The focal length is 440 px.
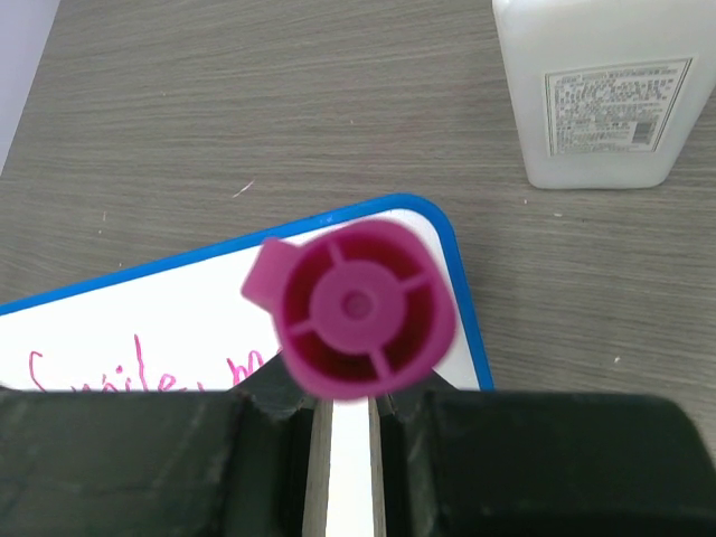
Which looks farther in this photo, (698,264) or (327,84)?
(327,84)

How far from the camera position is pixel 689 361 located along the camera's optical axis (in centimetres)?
22.6

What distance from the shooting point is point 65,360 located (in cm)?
23.4

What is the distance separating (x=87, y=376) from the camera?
9.23 inches

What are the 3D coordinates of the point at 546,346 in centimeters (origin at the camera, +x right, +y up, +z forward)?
(11.0, -4.6, 25.7)

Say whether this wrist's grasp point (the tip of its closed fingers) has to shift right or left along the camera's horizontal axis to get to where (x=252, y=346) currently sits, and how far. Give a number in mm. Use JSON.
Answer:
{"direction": "left", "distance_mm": 46}

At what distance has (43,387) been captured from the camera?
0.812 feet

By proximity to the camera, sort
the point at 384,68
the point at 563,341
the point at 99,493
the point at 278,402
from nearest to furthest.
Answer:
the point at 99,493
the point at 278,402
the point at 563,341
the point at 384,68

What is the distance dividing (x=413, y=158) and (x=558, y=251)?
121mm

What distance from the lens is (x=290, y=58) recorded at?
39.4cm

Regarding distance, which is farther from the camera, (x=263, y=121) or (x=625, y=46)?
(x=263, y=121)

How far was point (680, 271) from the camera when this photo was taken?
0.776ft

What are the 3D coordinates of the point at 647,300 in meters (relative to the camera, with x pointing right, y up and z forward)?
(0.159, -0.018, 0.240)

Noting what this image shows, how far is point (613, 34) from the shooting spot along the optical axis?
0.461ft

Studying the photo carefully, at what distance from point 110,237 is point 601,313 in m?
0.446

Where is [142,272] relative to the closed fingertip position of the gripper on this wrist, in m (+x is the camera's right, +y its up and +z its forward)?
(-0.097, 0.016, 0.050)

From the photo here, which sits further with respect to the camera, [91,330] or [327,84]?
[327,84]

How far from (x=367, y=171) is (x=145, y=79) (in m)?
0.313

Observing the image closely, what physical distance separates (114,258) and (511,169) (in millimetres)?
382

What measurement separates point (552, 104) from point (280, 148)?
24.7 centimetres

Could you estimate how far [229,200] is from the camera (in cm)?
38.9

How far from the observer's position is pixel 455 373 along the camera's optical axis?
177mm

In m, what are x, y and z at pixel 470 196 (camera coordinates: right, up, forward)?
(0.075, 0.048, 0.296)

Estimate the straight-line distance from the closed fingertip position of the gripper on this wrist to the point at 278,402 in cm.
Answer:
7.7

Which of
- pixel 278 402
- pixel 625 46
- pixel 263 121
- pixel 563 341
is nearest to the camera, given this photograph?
pixel 278 402

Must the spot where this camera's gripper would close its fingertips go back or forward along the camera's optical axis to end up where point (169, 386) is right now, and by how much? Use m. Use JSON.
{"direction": "forward", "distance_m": 0.073}

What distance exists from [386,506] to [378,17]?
0.383 metres
